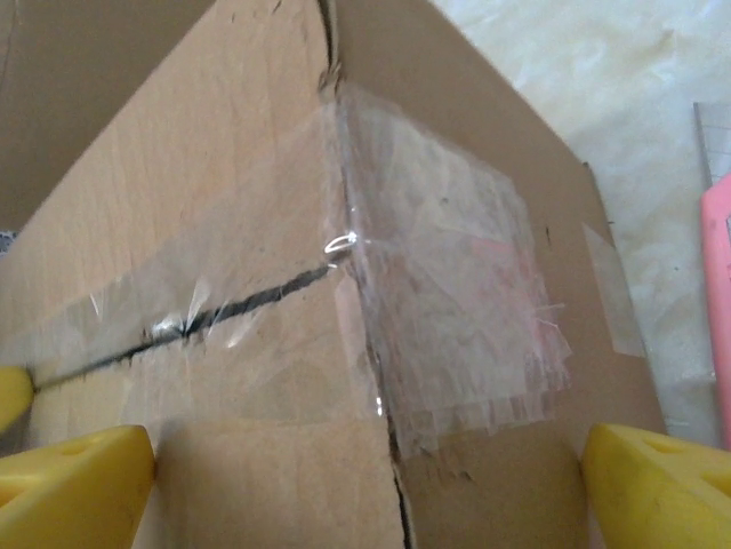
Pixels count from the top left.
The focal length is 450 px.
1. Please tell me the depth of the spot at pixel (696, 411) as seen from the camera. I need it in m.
about 0.163 m
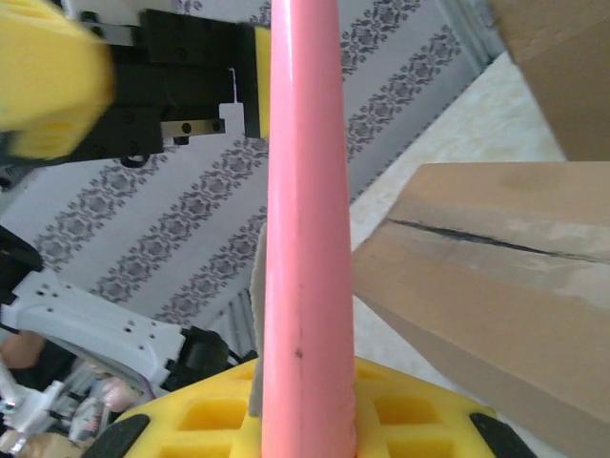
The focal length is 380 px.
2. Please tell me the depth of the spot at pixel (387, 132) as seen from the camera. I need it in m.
about 0.818 m
